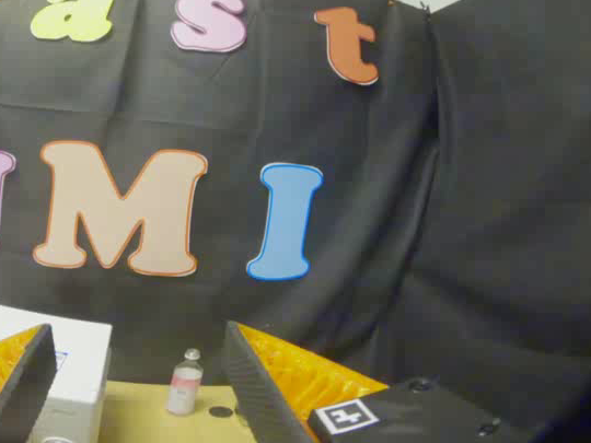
Checking the little bottle at [186, 383] against the point at [364, 27], the one with less depth is the little bottle at [186, 383].
The point at [342, 77] sits 86.0 centimetres from the camera.
A string stretched from the little bottle at [186, 383] to the point at [342, 77] would measure 89.2 centimetres.
The camera is separated from the point at [120, 222] by 66.9 centimetres.
The depth of the point at [87, 197] minus the depth of the point at [62, 374] comes out to 30.1 centimetres.
